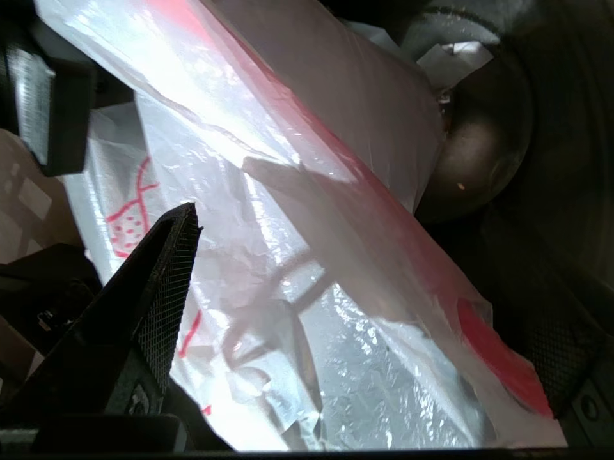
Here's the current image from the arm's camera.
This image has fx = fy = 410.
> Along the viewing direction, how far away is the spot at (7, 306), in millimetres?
approximately 460 mm
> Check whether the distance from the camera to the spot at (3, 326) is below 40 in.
yes
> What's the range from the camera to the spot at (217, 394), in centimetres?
approximately 20 cm
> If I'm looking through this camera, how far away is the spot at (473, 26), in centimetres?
approximately 39 cm
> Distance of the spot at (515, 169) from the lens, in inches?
approximately 17 in
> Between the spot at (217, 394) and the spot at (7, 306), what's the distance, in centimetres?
approximately 39 cm
